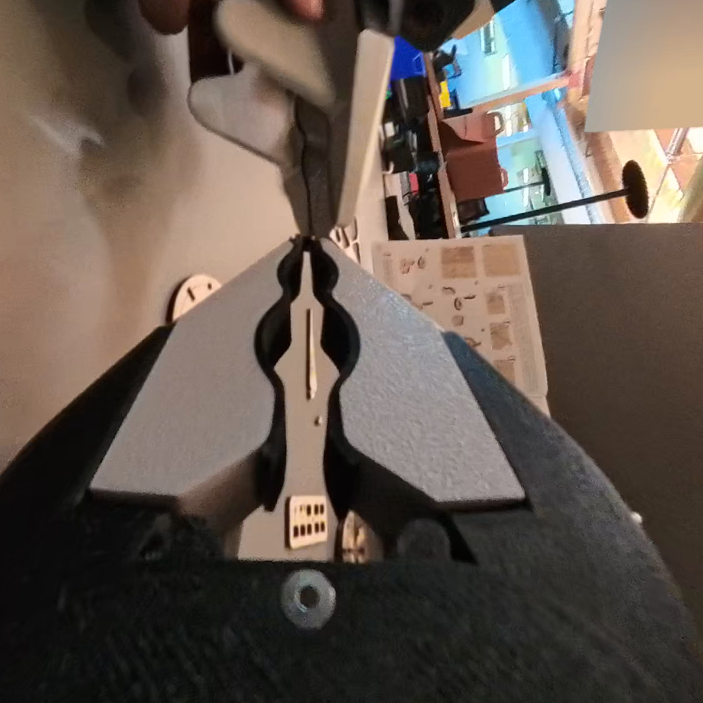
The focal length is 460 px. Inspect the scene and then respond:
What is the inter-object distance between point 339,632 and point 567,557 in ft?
0.102

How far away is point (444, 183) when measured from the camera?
7.036 ft

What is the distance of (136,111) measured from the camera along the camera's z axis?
0.170m

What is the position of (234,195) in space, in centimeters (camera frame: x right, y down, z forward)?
(-6.6, -9.0, 24.5)

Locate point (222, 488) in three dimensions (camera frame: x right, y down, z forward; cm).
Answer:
(-1.9, 1.9, 6.9)

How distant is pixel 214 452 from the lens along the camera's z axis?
0.071 meters

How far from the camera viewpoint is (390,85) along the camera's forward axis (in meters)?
0.708

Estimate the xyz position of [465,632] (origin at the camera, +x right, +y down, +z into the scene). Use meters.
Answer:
(0.011, 0.028, 0.054)

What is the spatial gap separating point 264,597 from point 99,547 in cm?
2.3

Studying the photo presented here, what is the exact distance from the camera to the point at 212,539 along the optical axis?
62mm

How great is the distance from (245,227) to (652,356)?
0.498m

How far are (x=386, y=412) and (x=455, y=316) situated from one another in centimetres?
44.2

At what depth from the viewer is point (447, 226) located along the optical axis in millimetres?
2219

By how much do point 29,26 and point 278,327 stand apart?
0.135m

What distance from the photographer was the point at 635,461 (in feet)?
1.697

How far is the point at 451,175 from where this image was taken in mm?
2433

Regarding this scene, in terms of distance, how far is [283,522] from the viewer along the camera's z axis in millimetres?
257
